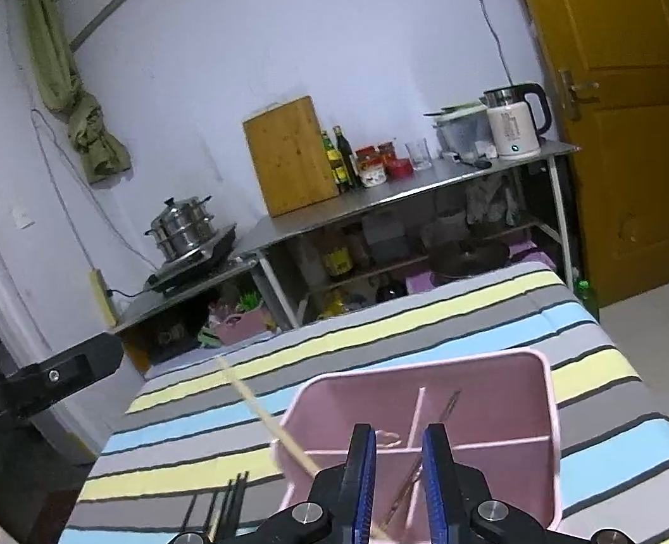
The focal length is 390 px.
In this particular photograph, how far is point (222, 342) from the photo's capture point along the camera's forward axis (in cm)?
140.2

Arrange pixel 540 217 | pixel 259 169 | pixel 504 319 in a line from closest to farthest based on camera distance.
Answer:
pixel 504 319 < pixel 540 217 < pixel 259 169

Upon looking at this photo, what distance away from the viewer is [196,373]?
0.655m

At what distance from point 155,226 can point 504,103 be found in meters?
1.295

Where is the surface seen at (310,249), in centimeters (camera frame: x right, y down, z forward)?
(-9.8, -9.3, 157.8)

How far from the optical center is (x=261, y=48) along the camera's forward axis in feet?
4.718

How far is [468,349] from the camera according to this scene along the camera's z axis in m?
0.416

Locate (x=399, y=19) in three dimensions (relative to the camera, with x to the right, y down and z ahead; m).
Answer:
(0.214, -1.055, 1.349)

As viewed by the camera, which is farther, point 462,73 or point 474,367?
point 462,73

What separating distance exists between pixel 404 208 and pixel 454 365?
140.9cm

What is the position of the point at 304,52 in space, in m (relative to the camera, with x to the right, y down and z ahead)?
(-0.158, -0.920, 1.438)

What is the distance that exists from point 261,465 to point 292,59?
1538 mm

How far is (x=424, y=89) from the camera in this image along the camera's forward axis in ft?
4.755

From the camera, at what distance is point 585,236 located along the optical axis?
1251 millimetres

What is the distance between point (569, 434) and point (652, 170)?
147.5 centimetres

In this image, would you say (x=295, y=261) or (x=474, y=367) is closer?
(x=474, y=367)

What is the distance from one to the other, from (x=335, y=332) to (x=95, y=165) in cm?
156.0

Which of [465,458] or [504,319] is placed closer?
[465,458]

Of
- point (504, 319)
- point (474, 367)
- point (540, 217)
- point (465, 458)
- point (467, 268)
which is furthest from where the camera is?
point (540, 217)

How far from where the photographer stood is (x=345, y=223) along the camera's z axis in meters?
1.563

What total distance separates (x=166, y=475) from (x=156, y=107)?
1.625 meters

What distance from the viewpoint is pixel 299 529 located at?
0.218 ft

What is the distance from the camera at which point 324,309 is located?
5.350 ft
